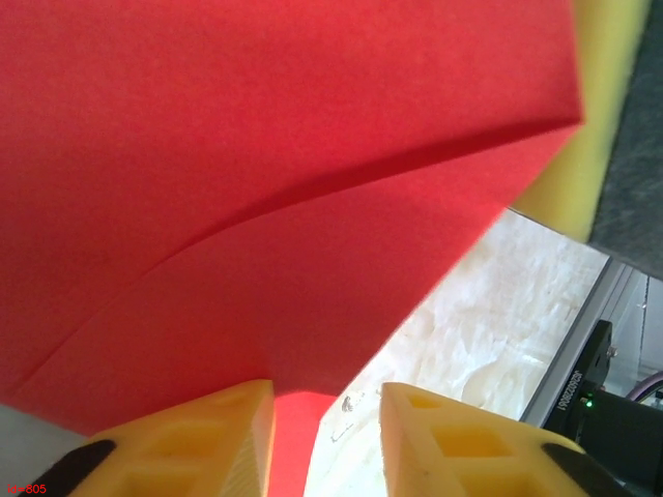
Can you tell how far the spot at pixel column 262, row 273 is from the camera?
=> 7.6 cm.
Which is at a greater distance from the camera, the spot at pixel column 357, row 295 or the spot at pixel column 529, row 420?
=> The spot at pixel column 529, row 420.
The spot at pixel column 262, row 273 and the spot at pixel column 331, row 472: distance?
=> 9.3 cm.
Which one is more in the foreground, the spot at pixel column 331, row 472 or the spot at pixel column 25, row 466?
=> The spot at pixel column 25, row 466.
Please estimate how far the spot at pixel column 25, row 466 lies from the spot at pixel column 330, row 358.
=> 5.9 cm.
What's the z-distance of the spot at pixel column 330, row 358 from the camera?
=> 8.9 cm.
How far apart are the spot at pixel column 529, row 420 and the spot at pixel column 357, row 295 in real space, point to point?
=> 27.0 cm.
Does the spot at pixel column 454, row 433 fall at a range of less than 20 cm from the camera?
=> Yes.
